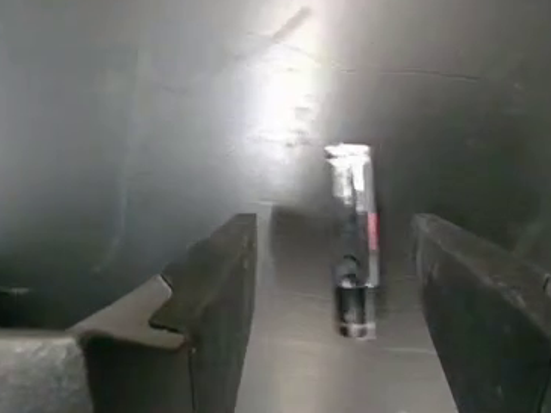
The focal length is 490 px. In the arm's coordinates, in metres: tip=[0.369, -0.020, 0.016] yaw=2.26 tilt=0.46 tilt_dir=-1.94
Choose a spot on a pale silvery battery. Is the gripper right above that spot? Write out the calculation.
Pale silvery battery: pixel (350, 200)
Going straight down, the gripper lands at: (342, 230)
Gap right in the picture ≈ 0.002 m
Gap up in the picture ≈ 0.007 m
Picture right, in the arm's axes = (cos(yaw), sin(yaw)) = (cos(2.26), sin(2.26)) = (-0.636, 0.772)
Picture up, in the arm's axes = (-sin(yaw), cos(yaw)) = (-0.772, -0.636)
Move = gap right × picture right + gap up × picture up = 0.002 × (-0.636, 0.772) + 0.007 × (-0.772, -0.636) = (-0.007, -0.003) m
Goal = tip + move = (0.369, -0.020) + (-0.007, -0.003) = (0.362, -0.023) m
Length of the move = √((-0.007)² + (-0.003)²) = 0.008 m
Lined up (within 0.02 m)? 0.008 < 0.02, so yes
